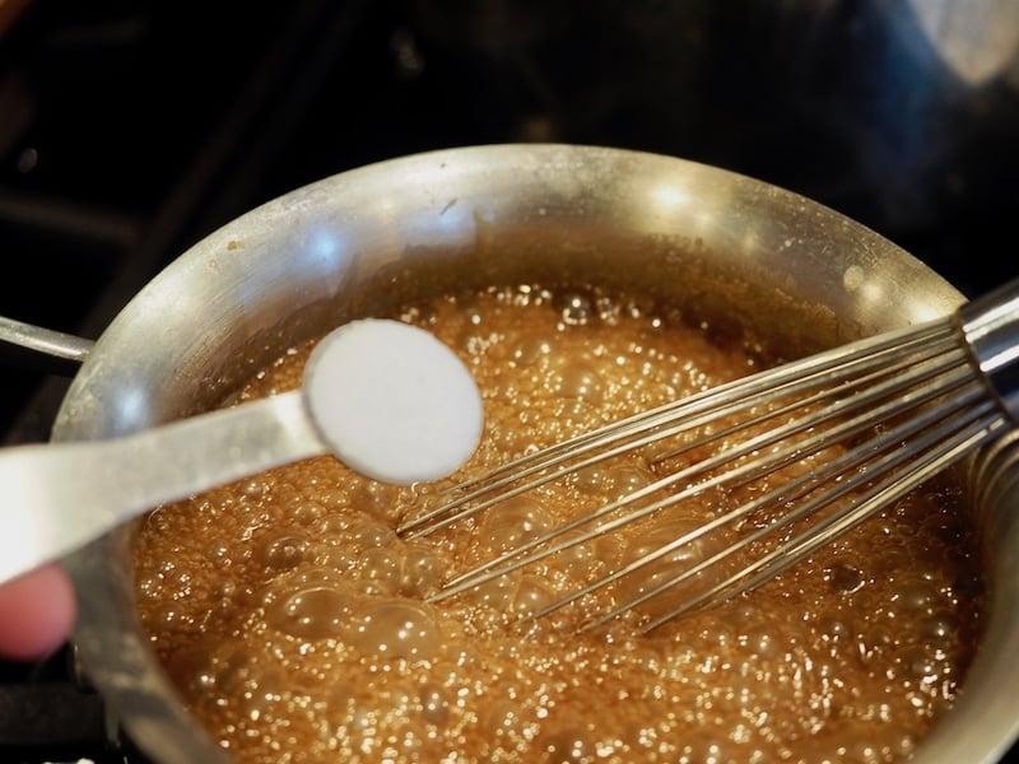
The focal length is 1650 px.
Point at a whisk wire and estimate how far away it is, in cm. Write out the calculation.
Position in the image: (676, 422)
Edge pixels: (401, 525), (952, 326)
Size in pixels = sqrt((952 - 401)^2 + (525 - 326)^2) = 586 px
Actual size ≈ 11.5 cm
Depth = focal length * actual size / size in pixels = 1650 * 11.5 / 586 = 32.4 cm
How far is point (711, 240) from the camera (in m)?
0.364
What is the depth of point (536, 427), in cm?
35.8
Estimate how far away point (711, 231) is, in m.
0.364
